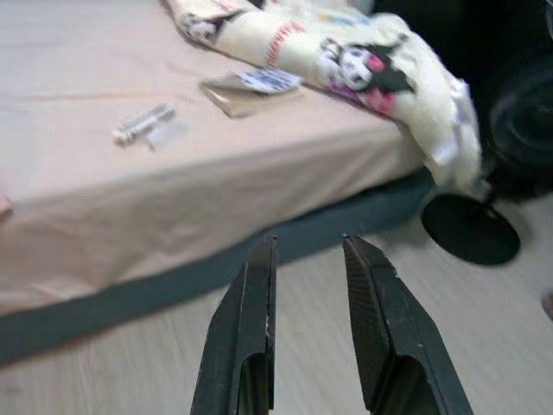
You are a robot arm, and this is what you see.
I'm wondering how far the spot at pixel (x=235, y=186) is from the spot at pixel (x=128, y=57).
a: 468 millimeters
b: 247 millimeters
c: 886 millimeters
d: 131 millimeters
-> a: 468 millimeters
Estimate the distance that separates the spot at pixel (x=210, y=53) and the spot at pixel (x=469, y=155).
a: 1487 millimeters
b: 685 millimeters
c: 316 millimeters
d: 3228 millimeters
-> b: 685 millimeters
distance camera the spot at pixel (x=469, y=155)
a: 1571 millimeters
b: 558 millimeters
c: 788 millimeters
d: 1112 millimeters
-> c: 788 millimeters
